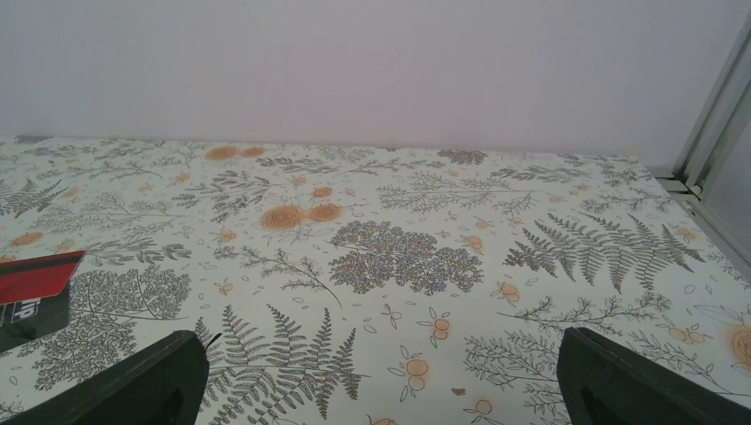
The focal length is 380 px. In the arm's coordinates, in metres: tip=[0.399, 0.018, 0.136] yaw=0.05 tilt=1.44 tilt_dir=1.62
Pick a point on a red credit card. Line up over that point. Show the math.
Red credit card: at (34, 278)
Going straight down, the gripper lands: below the image
Error right in the image ≈ -0.286 m
Error up in the image ≈ 0.158 m
Image right, in the arm's axes = (cos(yaw), sin(yaw)) = (cos(0.05), sin(0.05)) = (0.999, 0.050)
Image up, in the arm's axes = (-sin(yaw), cos(yaw)) = (-0.050, 0.999)
Move = error right * image right + error up * image up = -0.286 * (0.999, 0.050) + 0.158 * (-0.050, 0.999) = (-0.294, 0.144) m
Goal = tip + move = (0.399, 0.018) + (-0.294, 0.144) = (0.105, 0.162) m
Length of the move = sqrt((-0.294)^2 + 0.144^2) = 0.327 m
Lined up before the move (within 0.02 m)? 0.327 >= 0.02, so no
